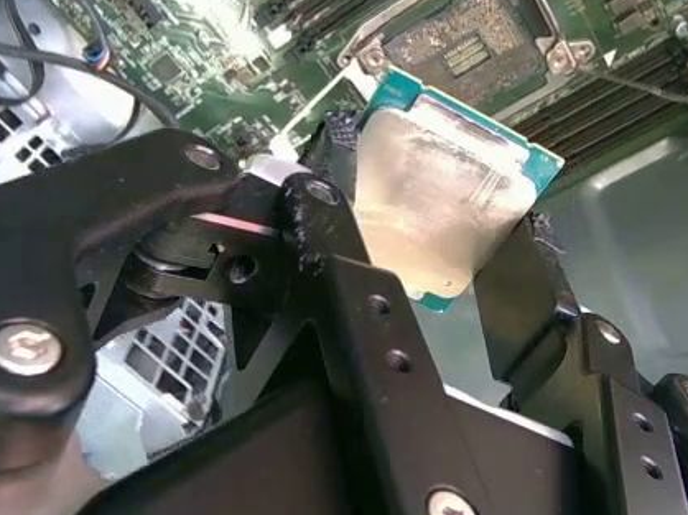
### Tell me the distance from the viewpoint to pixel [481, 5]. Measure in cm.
28.0

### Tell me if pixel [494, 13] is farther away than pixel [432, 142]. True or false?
True

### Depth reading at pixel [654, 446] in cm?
8.7

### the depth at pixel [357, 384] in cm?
7.3

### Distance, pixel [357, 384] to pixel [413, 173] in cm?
7.7

